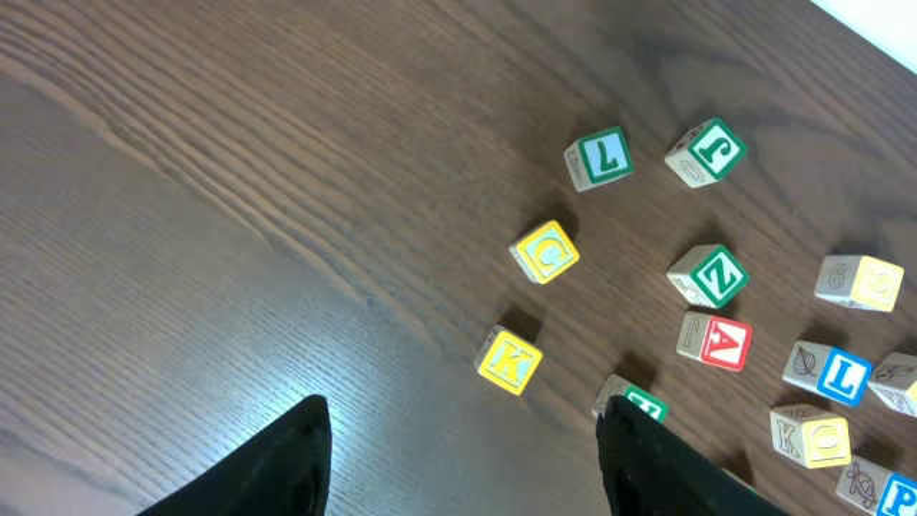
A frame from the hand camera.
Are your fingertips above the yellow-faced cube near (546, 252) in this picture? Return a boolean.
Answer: false
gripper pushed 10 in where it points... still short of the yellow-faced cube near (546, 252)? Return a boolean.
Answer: false
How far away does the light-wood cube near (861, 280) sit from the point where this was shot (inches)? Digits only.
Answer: 11.6
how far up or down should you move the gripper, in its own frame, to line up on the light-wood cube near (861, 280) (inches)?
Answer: down: 2.7
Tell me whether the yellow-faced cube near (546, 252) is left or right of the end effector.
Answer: right
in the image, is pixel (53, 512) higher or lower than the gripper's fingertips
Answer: lower
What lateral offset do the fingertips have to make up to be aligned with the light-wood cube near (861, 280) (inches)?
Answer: right: 10.1
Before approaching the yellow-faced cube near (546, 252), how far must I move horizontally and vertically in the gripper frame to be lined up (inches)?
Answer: right: 2.1, then down: 1.9
